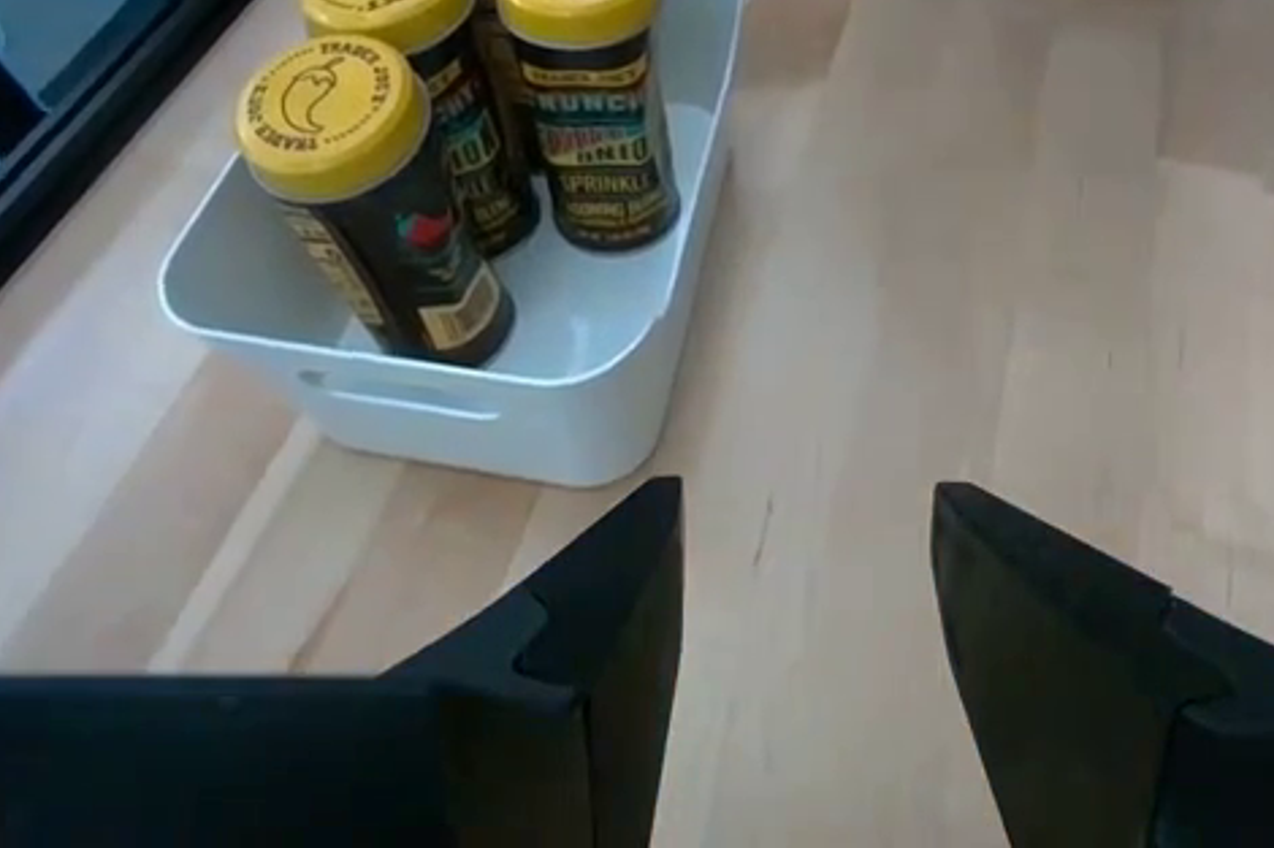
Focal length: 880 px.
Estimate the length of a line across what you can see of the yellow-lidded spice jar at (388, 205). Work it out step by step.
Actual size ≈ 4.4 cm
Edges: (307, 246), (445, 177)
Size in pixels = √((445 - 307)² + (246 - 177)²) = 154 px
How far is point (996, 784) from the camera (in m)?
0.086
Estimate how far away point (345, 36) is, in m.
0.236
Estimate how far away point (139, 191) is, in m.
0.368
